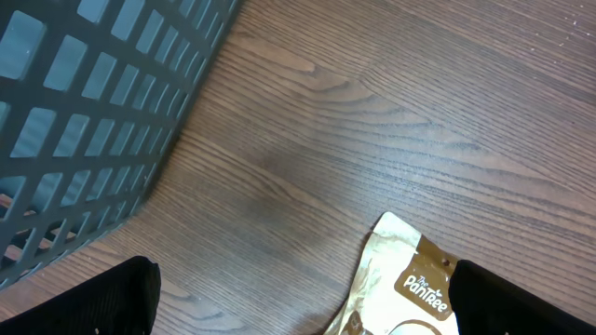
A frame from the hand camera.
To line the hand up with the packet located at column 396, row 305, how far left or right, and how far up or down (centimetres)? -> Jog 9.5 centimeters to the right and 17.9 centimeters down.
how far do the fingers have to go forward to get to the packet located at column 396, row 305
Use centimetres. -> Roughly 13.5 centimeters ahead of the tips.
